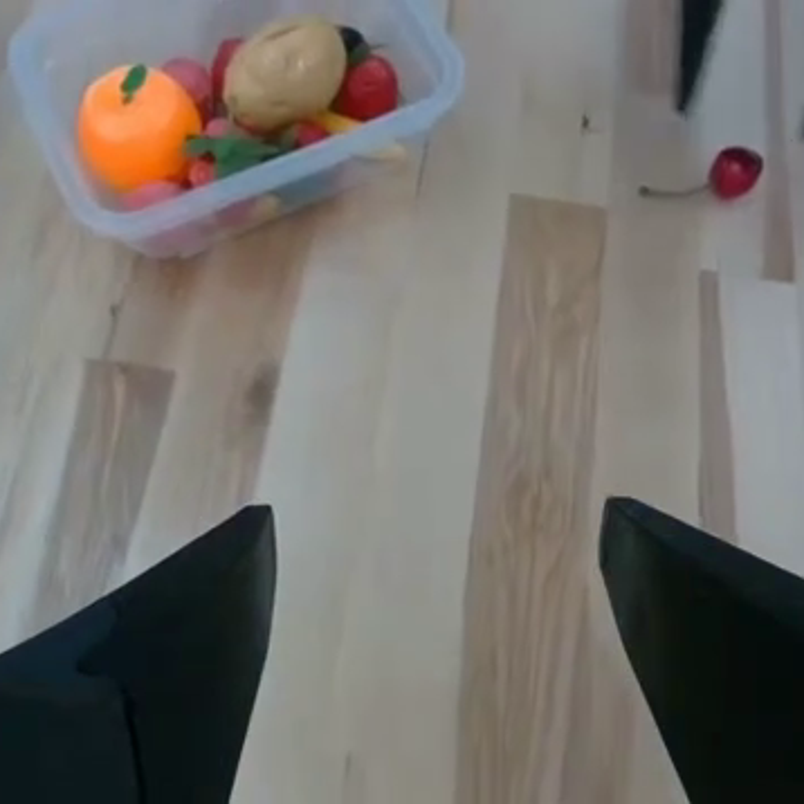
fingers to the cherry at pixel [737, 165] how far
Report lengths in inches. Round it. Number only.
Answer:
12
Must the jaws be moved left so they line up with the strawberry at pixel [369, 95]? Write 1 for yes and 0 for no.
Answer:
1
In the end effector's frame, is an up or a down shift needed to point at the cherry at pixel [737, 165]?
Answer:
up
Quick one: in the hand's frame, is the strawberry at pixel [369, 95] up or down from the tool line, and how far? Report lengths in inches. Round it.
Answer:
up by 3
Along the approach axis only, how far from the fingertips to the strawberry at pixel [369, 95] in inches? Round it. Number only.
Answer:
11
